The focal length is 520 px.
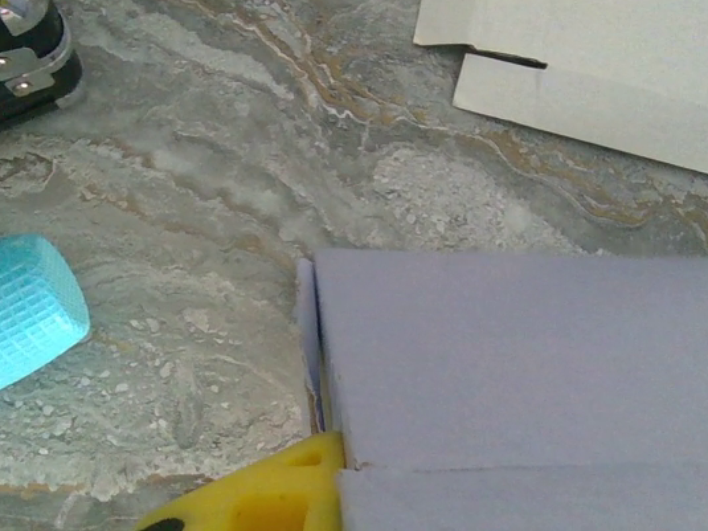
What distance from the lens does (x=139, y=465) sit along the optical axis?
0.174 m

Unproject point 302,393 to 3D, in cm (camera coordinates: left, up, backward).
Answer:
(1.9, -4.7, -19.0)

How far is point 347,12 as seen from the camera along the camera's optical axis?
22.9 cm

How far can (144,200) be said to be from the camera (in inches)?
7.62

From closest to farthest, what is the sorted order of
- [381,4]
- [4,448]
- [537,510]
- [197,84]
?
[537,510], [4,448], [197,84], [381,4]

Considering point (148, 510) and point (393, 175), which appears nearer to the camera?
point (148, 510)

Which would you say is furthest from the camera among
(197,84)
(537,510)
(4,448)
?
(197,84)

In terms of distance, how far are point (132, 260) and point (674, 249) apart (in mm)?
229

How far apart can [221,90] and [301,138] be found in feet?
0.123

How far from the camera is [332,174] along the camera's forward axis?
0.211 m

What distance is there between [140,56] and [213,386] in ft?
0.440

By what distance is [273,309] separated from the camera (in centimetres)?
19.5

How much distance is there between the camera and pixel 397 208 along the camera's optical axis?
8.41 inches

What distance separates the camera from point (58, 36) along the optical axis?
159 millimetres

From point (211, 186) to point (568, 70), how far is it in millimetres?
161

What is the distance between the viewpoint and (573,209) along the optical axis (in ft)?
0.755

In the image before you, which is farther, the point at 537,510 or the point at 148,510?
the point at 148,510

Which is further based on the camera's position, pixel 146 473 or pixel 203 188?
pixel 203 188

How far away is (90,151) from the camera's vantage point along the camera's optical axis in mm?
194

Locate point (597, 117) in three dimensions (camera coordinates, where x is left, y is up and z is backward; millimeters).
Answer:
(-109, 66, -234)

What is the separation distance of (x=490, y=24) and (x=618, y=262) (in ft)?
0.379

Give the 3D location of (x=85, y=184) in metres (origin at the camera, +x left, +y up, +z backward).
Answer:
(0.101, 0.030, -0.190)

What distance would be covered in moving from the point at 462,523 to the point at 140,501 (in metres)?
0.147
